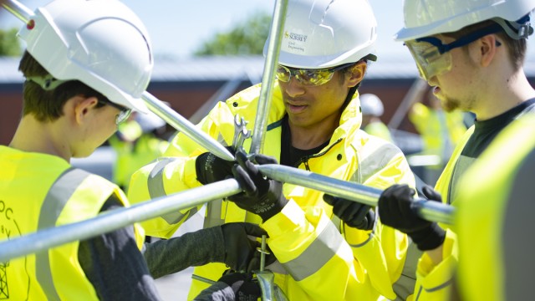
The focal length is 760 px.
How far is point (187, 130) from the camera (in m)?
2.520
